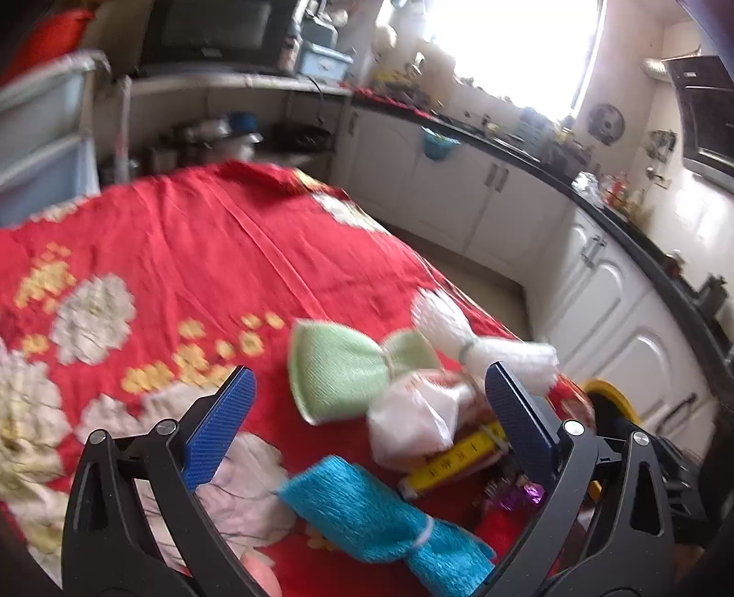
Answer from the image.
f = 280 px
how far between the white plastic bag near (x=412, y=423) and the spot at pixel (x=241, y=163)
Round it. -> 50 centimeters
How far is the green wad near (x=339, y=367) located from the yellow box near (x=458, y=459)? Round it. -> 11 centimeters
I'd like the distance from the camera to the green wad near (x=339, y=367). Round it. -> 20 centimeters
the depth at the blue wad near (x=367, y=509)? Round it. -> 12 centimeters
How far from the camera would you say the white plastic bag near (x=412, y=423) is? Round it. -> 15 centimeters
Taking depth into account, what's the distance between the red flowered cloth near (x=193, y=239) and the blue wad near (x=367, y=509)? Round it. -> 34 centimeters
